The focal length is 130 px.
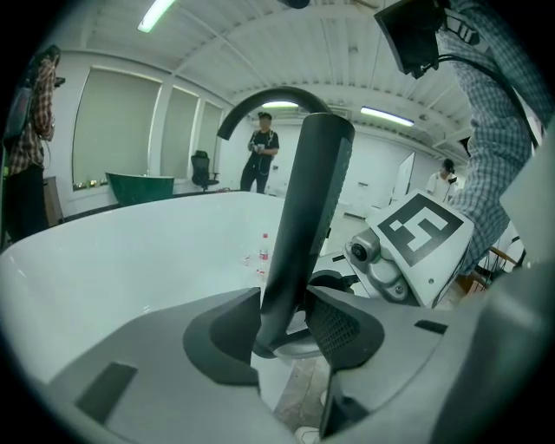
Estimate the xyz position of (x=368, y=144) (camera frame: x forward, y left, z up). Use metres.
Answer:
(3.123, -2.632, 2.278)

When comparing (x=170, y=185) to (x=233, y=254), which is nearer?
(x=233, y=254)

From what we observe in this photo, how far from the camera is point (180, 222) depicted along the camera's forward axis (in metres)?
0.630

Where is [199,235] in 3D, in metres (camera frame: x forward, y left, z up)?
(0.749, 0.506, -0.091)

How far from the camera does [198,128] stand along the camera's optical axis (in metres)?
2.601

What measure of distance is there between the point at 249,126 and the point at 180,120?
93.47 inches

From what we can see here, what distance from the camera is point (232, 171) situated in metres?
4.098

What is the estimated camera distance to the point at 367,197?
361.6cm

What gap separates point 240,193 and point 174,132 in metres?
2.944

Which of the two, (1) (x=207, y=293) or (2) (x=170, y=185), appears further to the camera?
(2) (x=170, y=185)

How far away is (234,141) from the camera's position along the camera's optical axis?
12.157 feet

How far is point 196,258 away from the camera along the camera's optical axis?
719mm

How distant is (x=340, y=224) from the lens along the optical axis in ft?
10.855

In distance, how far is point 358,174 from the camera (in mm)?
3521

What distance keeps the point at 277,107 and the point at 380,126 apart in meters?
3.147

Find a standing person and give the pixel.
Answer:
(259, 153)

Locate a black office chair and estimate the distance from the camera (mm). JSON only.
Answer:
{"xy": [201, 167], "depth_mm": 2918}

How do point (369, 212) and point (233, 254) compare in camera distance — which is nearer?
point (233, 254)

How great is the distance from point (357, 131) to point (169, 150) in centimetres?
490.8
